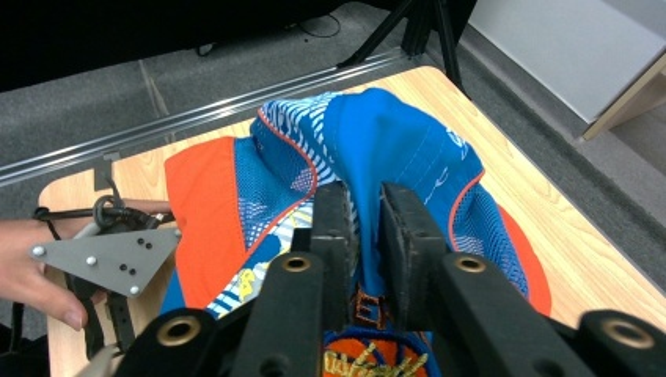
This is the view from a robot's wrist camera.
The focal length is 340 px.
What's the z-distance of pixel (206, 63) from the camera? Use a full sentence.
Measured from the camera, pixel (206, 63) is 1.52 m away.
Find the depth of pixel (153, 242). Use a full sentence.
Pixel (153, 242) has a depth from the camera of 0.26 m.
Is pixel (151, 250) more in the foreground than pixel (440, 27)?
Yes.
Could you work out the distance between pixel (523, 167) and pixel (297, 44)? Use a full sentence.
The distance from pixel (523, 167) to pixel (297, 44) is 1.40 m.
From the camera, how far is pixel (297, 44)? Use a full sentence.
The depth of pixel (297, 44) is 1.63 m.
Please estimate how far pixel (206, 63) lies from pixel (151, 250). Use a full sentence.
The distance separating pixel (206, 63) and pixel (151, 250) is roughly 1.46 m.
